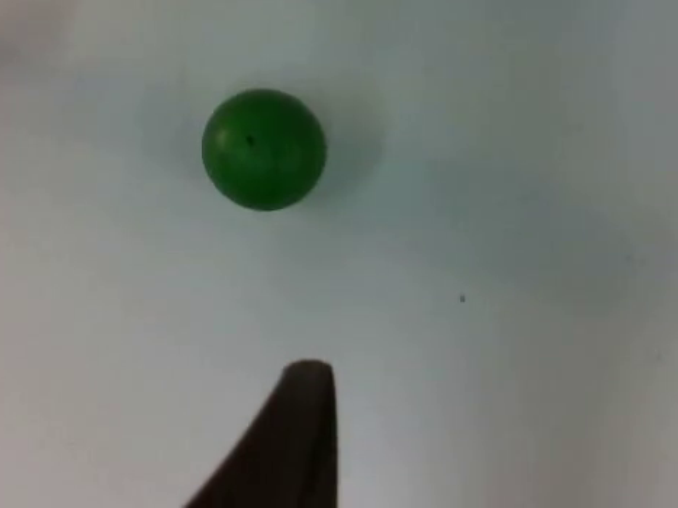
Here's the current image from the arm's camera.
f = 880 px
- Could you tell me the width of the green ball? A rough figure will do.
- roughly 4cm
